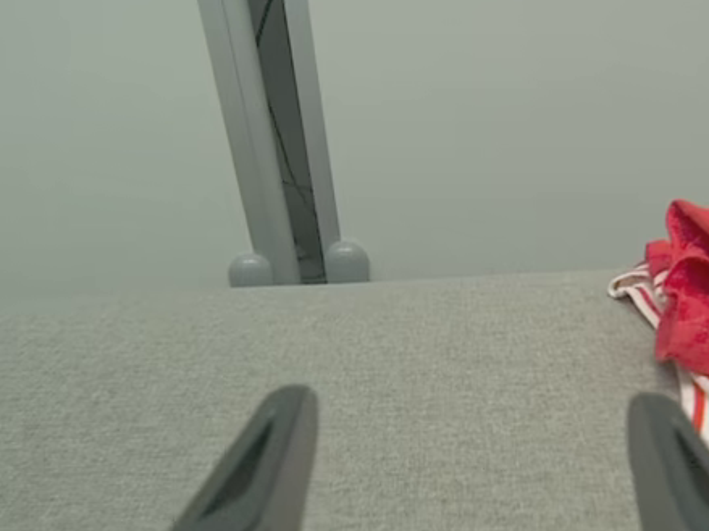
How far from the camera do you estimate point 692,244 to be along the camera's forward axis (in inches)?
11.71

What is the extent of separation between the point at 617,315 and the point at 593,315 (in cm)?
1.0

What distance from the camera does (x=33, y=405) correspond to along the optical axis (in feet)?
0.966

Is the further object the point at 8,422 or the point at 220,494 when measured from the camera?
the point at 8,422

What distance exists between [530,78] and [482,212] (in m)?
0.119

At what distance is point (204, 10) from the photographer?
2.221 feet

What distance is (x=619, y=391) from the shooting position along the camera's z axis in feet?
0.846

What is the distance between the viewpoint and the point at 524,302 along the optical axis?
347 millimetres

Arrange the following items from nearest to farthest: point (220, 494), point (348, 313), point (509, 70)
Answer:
point (220, 494) < point (348, 313) < point (509, 70)

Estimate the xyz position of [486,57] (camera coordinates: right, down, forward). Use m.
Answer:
(0.107, -0.164, 0.668)

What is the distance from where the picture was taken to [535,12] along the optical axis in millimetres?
649

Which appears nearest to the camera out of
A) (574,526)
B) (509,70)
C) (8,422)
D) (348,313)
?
(574,526)

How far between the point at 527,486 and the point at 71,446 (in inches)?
5.83

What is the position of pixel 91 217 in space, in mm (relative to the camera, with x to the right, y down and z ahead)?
(-226, -37, 747)

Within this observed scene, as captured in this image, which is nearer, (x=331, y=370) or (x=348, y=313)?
(x=331, y=370)

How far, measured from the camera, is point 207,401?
283 mm

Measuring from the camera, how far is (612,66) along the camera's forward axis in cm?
65.7

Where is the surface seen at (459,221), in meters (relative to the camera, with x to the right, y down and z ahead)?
(0.094, -0.039, 0.727)

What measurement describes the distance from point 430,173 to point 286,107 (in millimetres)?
131

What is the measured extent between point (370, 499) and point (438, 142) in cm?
51.5

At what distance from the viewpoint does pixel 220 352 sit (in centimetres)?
32.3

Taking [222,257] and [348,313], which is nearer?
[348,313]

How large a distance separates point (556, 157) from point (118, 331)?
1.484 ft
